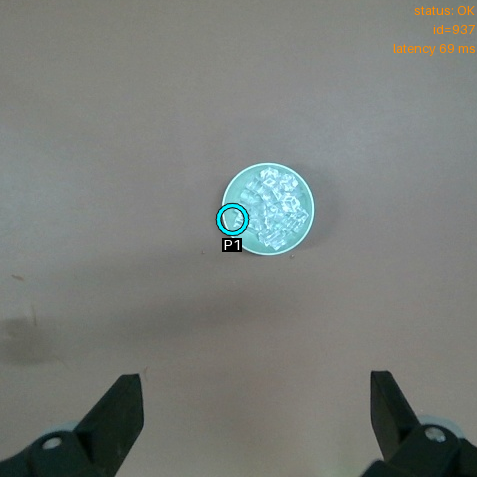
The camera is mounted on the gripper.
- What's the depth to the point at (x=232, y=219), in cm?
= 58.2
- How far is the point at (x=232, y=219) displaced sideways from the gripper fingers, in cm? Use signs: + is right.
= -6.0
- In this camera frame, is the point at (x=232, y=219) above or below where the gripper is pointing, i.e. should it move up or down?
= up
